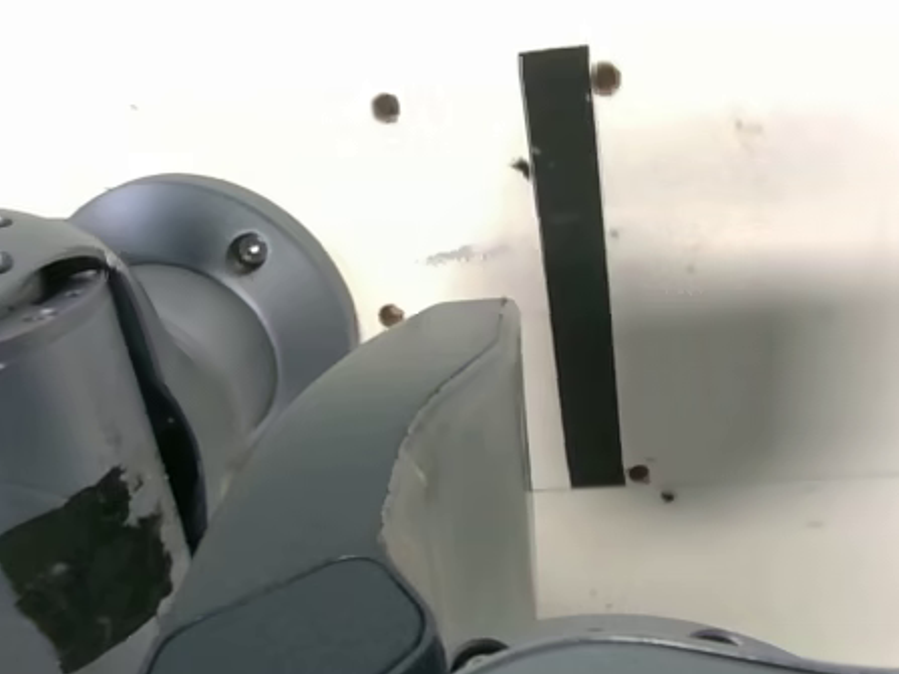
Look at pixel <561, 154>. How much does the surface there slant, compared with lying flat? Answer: 1 deg
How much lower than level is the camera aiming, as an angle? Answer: 63 deg
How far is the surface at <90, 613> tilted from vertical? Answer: 34 deg
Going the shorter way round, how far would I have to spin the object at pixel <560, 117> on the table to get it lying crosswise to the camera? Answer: 80 deg
